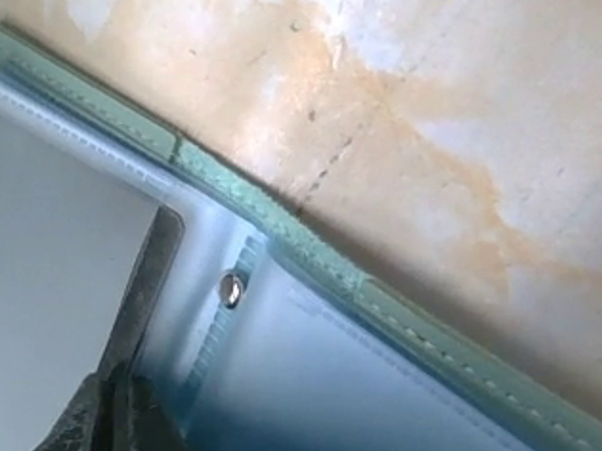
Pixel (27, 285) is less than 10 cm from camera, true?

No.

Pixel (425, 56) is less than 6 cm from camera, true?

No.

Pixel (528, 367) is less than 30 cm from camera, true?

Yes.

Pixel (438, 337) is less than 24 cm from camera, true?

Yes.

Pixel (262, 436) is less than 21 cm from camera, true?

Yes.

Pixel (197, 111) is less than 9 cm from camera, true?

No.

